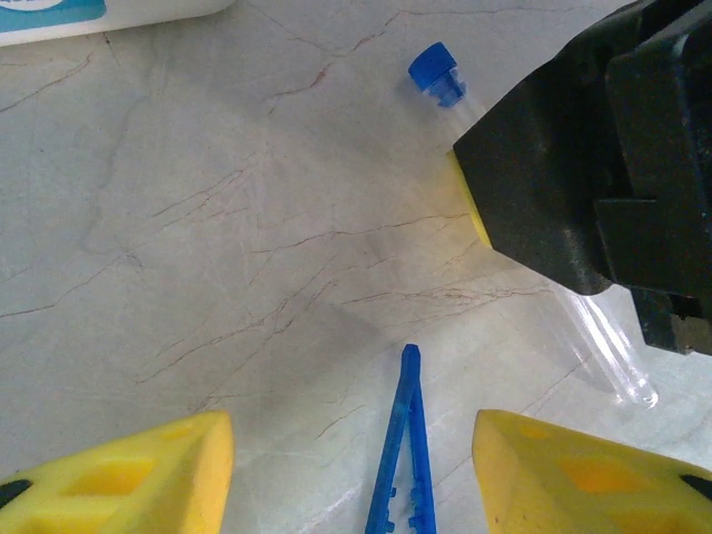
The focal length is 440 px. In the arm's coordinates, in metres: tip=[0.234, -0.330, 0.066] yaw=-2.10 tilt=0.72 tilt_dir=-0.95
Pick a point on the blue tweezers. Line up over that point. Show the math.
Blue tweezers: pixel (408, 411)
Spot straight below the gripper: (302, 408)
Offset right in the picture ≈ 0.036 m
Offset up in the picture ≈ -0.002 m
Picture right, in the arm's axes = (cos(yaw), sin(yaw)) = (cos(-2.10), sin(-2.10)) = (-0.505, -0.863)
Picture up, in the arm's axes = (-sin(yaw), cos(yaw)) = (0.863, -0.505)
Move = offset right × picture right + offset up × picture up = 0.036 × (-0.505, -0.863) + (-0.002) × (0.863, -0.505) = (-0.020, -0.030) m
New position = tip + move = (0.234, -0.330) + (-0.020, -0.030) = (0.214, -0.360) m
Length of the move = √((-0.020)² + (-0.030)²) = 0.036 m
Lined up before the move (within 0.02 m)? 0.036 ≥ 0.02, so no
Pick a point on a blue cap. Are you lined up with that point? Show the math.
Blue cap: pixel (436, 61)
Spot straight below the gripper: (302, 408)
Offset right in the picture ≈ 0.041 m
Offset up in the picture ≈ 0.116 m
Picture right, in the arm's axes = (cos(yaw), sin(yaw)) = (cos(-2.10), sin(-2.10)) = (-0.505, -0.863)
Picture up, in the arm's axes = (-sin(yaw), cos(yaw)) = (0.863, -0.505)
Move = offset right × picture right + offset up × picture up = 0.041 × (-0.505, -0.863) + 0.116 × (0.863, -0.505) = (0.079, -0.094) m
New position = tip + move = (0.234, -0.330) + (0.079, -0.094) = (0.313, -0.424) m
Length of the move = √(0.079² + (-0.094)²) = 0.123 m
Lined up (within 0.02 m)? 0.123 ≥ 0.02, so no
